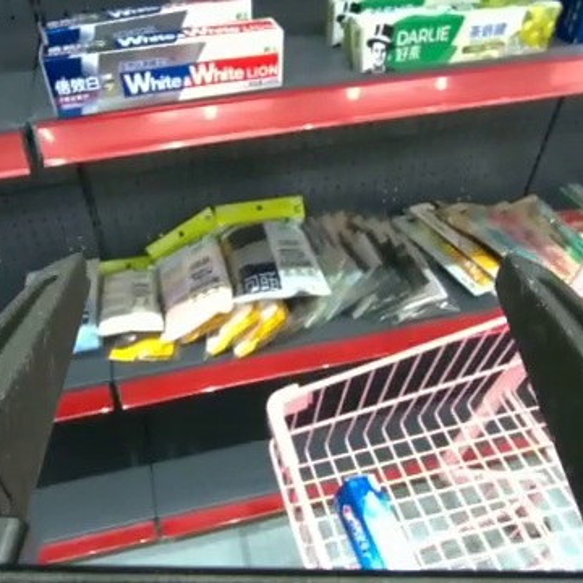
Need the toothpaste box at [203, 62]'s length.
1. 23.5 cm
2. 11.3 cm
3. 48.9 cm

1. 23.5 cm

